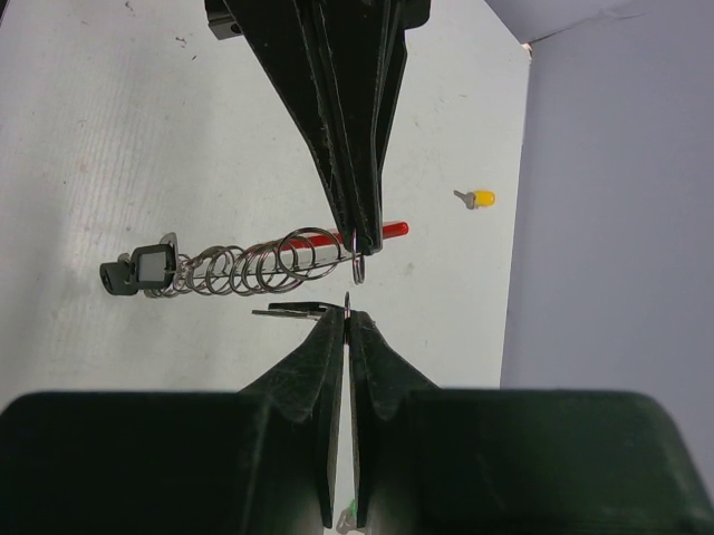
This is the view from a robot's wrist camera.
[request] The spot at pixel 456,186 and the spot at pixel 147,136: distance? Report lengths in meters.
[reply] 0.429 meters
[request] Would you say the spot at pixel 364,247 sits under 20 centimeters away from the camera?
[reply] yep
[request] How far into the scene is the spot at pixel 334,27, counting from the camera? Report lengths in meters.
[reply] 0.105 meters
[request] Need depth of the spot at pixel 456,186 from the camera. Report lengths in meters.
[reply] 0.640 meters
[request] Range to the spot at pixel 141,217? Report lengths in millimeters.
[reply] 340 millimeters
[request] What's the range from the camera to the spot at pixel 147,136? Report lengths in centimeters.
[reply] 34.6 centimeters
